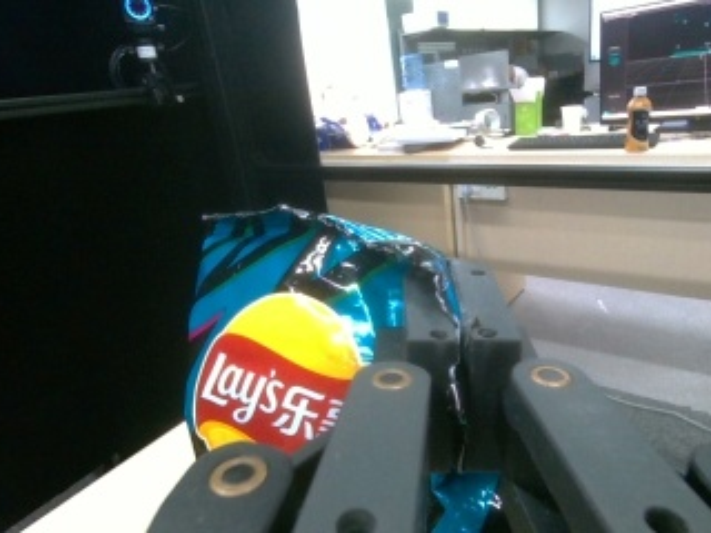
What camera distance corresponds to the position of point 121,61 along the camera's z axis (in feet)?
4.120

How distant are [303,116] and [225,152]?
26.7cm

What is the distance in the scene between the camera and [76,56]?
3.905ft

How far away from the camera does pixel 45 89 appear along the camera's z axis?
1.152 meters

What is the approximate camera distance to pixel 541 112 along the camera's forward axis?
1697 mm

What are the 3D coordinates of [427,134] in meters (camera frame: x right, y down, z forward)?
(0.259, -0.470, 1.703)

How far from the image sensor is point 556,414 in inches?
2.42

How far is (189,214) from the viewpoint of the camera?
55.86 inches

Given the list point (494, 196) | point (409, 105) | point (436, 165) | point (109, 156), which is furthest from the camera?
point (409, 105)

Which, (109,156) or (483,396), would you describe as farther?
(109,156)

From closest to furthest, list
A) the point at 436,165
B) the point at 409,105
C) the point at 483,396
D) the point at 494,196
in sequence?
the point at 483,396, the point at 436,165, the point at 494,196, the point at 409,105

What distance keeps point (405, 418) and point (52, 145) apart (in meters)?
1.321

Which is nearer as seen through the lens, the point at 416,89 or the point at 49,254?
the point at 49,254

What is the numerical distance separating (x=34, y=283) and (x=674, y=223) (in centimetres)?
159.4

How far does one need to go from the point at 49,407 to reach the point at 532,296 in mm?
1762

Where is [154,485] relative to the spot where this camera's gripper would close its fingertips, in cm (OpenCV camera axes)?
(-22.9, 22.4, 41.5)

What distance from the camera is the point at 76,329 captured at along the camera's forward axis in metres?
1.236

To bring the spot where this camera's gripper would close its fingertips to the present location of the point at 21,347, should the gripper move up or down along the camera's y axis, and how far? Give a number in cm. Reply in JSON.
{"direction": "down", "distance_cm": 17.6}

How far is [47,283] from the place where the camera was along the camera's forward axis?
117.9 cm

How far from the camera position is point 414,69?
4012 millimetres

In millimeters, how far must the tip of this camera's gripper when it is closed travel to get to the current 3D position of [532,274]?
1543

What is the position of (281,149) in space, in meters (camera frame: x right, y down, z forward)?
(-0.207, -0.330, 1.392)

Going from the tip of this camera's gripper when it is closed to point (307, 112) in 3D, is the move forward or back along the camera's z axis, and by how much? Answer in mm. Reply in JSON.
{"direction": "forward", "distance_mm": 1200}

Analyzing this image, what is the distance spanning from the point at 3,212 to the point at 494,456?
4.230ft

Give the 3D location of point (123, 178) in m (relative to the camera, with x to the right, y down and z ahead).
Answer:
(-0.582, -0.222, 1.275)

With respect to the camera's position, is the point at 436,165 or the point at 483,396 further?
the point at 436,165

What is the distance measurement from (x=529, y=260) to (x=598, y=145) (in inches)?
16.21
